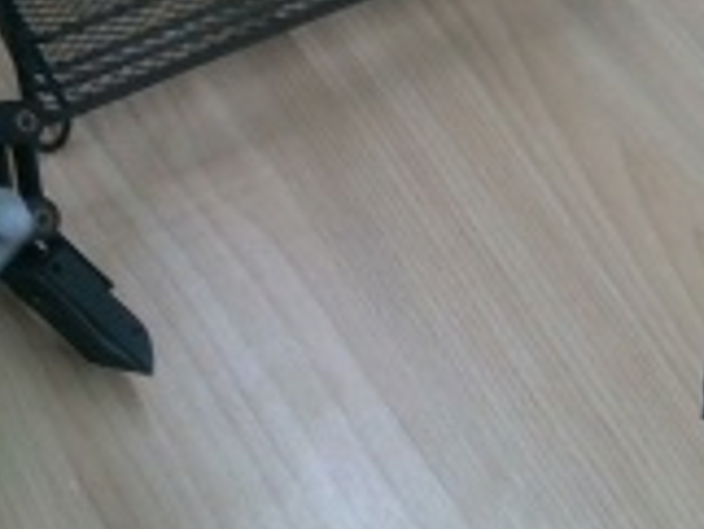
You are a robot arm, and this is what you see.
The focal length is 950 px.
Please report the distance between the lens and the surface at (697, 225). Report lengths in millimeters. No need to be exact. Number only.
288
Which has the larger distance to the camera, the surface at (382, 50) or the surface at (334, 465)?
surface at (382, 50)
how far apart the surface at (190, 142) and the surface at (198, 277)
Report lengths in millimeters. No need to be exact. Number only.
43
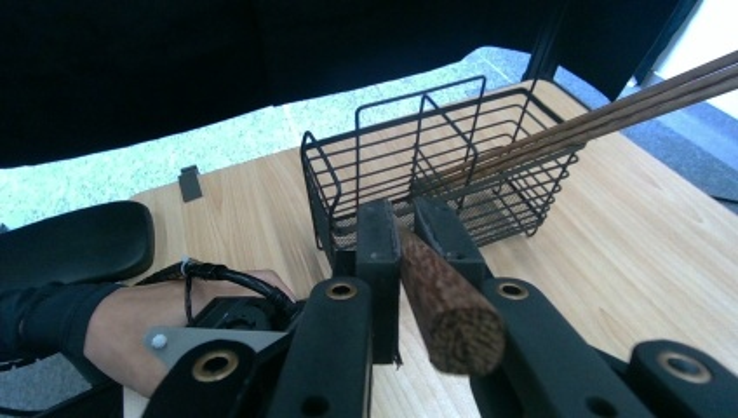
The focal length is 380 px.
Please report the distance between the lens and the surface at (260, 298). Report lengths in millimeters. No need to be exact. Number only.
233
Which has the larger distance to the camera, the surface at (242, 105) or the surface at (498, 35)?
surface at (498, 35)
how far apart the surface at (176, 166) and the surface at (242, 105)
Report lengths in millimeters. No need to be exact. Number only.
367
